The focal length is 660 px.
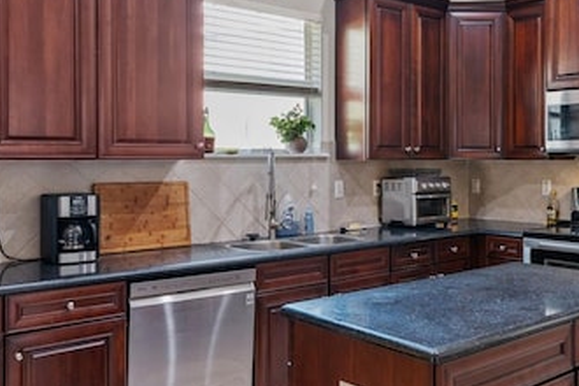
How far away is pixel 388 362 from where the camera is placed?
5.67ft

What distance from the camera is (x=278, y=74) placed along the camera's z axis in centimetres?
427

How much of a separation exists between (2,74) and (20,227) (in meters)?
0.78

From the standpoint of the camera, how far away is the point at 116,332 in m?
3.00

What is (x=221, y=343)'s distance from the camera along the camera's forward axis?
10.8ft

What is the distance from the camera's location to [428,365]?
1614mm

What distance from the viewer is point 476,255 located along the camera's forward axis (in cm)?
441

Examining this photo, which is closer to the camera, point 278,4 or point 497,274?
point 497,274

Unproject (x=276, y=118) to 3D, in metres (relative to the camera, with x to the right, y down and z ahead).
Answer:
(-0.07, -0.48, 4.25)

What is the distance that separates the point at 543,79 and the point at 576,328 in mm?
2814

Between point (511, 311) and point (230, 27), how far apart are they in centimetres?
270

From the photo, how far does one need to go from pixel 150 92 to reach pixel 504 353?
2.22 metres

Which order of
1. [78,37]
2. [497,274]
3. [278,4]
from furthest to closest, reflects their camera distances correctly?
[278,4]
[78,37]
[497,274]

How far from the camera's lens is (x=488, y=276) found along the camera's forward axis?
2.54m

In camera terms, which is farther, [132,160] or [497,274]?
[132,160]

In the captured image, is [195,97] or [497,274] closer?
[497,274]

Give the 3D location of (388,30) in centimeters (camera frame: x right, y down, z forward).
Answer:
(66, -109, 431)

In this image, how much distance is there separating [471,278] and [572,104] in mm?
2061

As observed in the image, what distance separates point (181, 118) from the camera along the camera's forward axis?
3435 millimetres

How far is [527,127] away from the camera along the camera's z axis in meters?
4.46

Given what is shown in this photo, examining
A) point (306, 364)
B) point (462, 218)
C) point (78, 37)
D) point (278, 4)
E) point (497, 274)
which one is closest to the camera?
point (306, 364)

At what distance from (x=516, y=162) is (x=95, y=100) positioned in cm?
316

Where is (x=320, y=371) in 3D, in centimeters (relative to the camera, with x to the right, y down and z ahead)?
(10, 52, 197)
